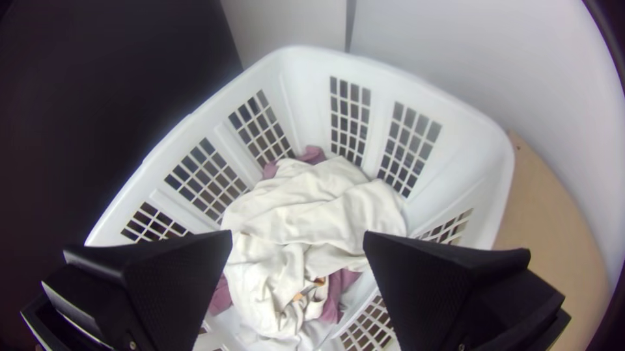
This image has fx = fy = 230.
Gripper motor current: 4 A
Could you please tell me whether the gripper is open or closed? The gripper is open, with a clear gap between its two jaws.
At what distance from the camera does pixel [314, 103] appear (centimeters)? 41.8 centimeters
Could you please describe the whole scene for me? The camera looks down past two black gripper jaws into a white plastic container with grid-like openings in its sides. Inside are crumpled off-white and mauve fabrics. Around it are a dark area on the left, pale surfaces behind and a tan surface on the right.
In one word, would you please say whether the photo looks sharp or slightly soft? Soft
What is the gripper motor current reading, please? It reads 4 A.
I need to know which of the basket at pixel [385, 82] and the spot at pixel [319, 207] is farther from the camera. the spot at pixel [319, 207]
